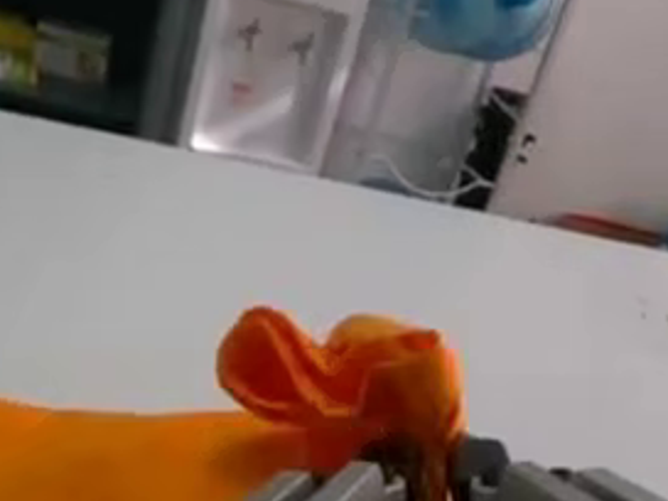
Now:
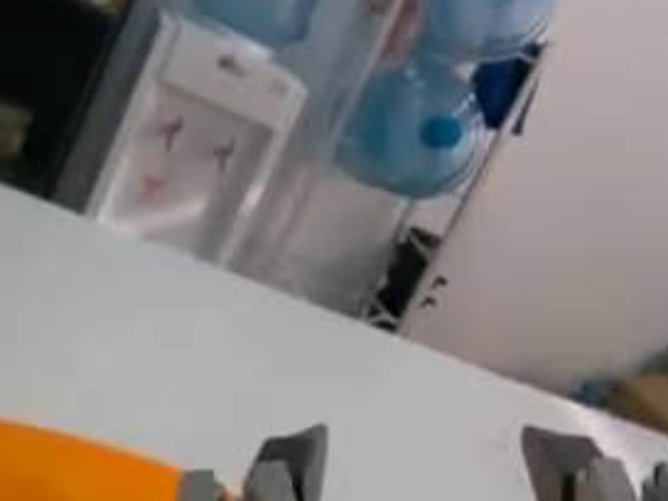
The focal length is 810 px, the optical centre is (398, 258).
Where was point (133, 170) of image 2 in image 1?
[220, 77]
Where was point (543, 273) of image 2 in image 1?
[632, 114]
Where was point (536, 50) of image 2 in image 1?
out of view
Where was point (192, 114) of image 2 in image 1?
[267, 13]
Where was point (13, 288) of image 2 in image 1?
[194, 244]
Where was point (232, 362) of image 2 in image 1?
[390, 278]
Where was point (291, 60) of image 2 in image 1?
out of view
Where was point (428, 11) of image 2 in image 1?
out of view
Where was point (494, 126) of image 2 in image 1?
out of view
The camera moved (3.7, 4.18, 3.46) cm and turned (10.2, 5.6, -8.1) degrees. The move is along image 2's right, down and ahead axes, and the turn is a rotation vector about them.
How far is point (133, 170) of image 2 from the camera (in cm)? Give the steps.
In image 1: (220, 77)
Lens distortion: small
With the camera's turn undone = (220, 77) rotated by (-10.2, -5.6, 8.1) degrees = (158, 192)
Shift in x = 158 − 133 = 25 px
Pixels from centre = 158 − 398 = -240 px
Depth = (focal length × move right − pixels from centre × move ahead) / shift = (810 × 3.7 − (-240) × 3.46) / 25 = (2997 − (-830.4)) / 25 = 3827.4 / 25 = 153.1 cm
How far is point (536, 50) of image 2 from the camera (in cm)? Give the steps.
In image 1: out of view, so can't triangulate
Estimated depth ≈ 168.3 cm
